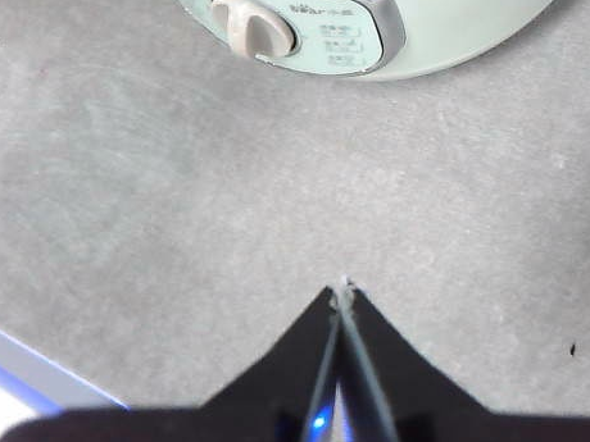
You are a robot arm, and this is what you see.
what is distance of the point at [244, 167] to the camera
33.8 cm.
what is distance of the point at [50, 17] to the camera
38.9 cm.
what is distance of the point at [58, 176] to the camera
36.5 cm.
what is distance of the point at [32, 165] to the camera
37.0 cm.
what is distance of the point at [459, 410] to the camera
8.0 cm.
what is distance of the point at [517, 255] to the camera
29.2 cm.
